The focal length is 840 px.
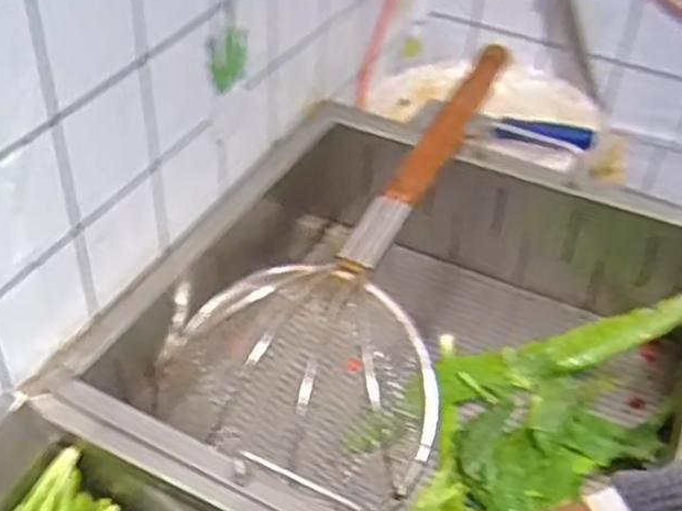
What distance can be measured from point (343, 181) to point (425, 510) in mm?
393

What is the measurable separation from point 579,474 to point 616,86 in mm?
533

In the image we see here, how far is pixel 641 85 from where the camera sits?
105.9 centimetres

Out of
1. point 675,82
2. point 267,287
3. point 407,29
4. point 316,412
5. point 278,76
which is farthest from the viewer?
point 407,29

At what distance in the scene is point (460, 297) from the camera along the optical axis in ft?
3.187

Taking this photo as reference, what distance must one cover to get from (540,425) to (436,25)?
0.586 metres

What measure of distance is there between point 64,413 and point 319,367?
0.205m

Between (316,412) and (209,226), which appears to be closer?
(316,412)

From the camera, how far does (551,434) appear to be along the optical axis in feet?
2.559

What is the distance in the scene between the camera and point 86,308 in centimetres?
68.8

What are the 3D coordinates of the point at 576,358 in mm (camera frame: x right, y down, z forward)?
(239, 105, 857)

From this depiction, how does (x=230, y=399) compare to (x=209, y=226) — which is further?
(x=209, y=226)

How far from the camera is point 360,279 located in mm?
758

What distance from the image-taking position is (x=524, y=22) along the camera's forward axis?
1.104 meters

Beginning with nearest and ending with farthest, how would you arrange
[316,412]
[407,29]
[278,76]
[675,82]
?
[316,412]
[278,76]
[675,82]
[407,29]

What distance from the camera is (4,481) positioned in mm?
616

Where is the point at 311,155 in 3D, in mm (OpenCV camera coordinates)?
(-33, -112, 938)

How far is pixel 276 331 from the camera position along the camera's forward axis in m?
0.708

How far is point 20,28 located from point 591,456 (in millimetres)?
602

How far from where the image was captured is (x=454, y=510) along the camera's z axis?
743 millimetres

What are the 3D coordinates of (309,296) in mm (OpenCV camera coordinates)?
(-28, 36, 734)

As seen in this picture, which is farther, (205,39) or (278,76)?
(278,76)

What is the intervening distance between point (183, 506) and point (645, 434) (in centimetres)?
43.3
